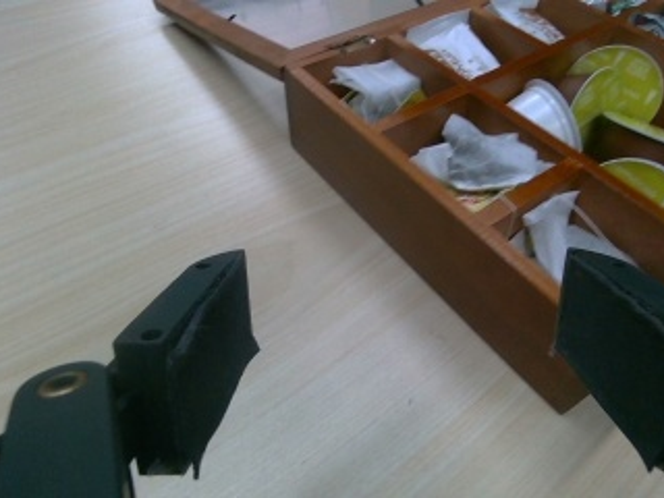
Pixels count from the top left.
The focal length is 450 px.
Which of the surface at (119, 131) and the box wall near (420, 227) is at the front, depth-wise? box wall near (420, 227)
Quick sanity check: the surface at (457, 434) more than 30 centimeters out from the camera? Write 1 for yes and 0 for no. 0
Please compute the straight-line distance between the box wall near (420, 227) and the surface at (156, 158). I need it in cm. Digits only. 15.6
Determine the distance from the surface at (208, 299) to the surface at (457, 434). I need it in cm. Digits only. 12.3
Give me the range from the camera to the surface at (638, 318). I need it in cm. Digits only. 7.0
what depth is the surface at (156, 158) at
I need it in cm. Digits only. 25.5
Can you tell me whether the surface at (187, 287) or the surface at (347, 258) is closer to the camera? surface at (187, 287)
